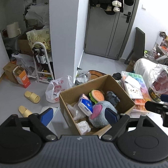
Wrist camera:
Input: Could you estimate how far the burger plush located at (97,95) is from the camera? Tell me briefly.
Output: Maybe 34.6 cm.
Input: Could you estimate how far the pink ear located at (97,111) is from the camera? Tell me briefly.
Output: Maybe 28.2 cm.
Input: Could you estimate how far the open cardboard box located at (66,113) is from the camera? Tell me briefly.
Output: Maybe 26.9 cm.
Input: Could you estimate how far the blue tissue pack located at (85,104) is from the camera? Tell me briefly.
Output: Maybe 28.5 cm.
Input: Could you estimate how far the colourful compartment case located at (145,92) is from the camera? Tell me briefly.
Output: Maybe 36.8 cm.
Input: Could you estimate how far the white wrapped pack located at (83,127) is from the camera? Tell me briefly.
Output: Maybe 27.9 cm.
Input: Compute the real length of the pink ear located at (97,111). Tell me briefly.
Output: 5.2 cm end to end.
